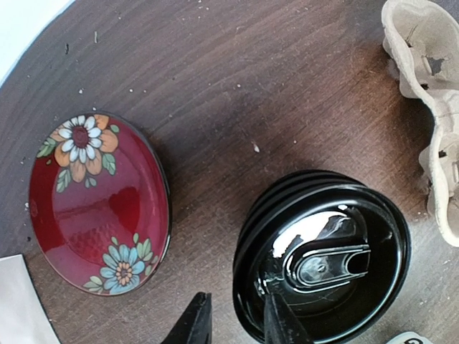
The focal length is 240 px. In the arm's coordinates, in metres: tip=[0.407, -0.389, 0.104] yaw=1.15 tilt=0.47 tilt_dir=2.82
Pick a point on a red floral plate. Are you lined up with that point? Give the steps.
Red floral plate: pixel (99, 193)
Spot straight below the gripper: (239, 296)
Error right in the image ~ -0.123 m
Error up in the image ~ 0.043 m
Image right, in the arm's axes = (cos(yaw), sin(yaw)) = (cos(1.15), sin(1.15)) = (0.408, 0.913)
Image up, in the arm's axes = (-sin(yaw), cos(yaw)) = (-0.913, 0.408)
Move = error right * image right + error up * image up = -0.123 * (0.408, 0.913) + 0.043 * (-0.913, 0.408) = (-0.089, -0.095) m
Goal = tip + move = (0.407, -0.389) + (-0.089, -0.095) = (0.318, -0.484) m
Length of the move = sqrt((-0.089)**2 + (-0.095)**2) = 0.130 m
Lined up (within 0.02 m)? 0.130 >= 0.02, so no
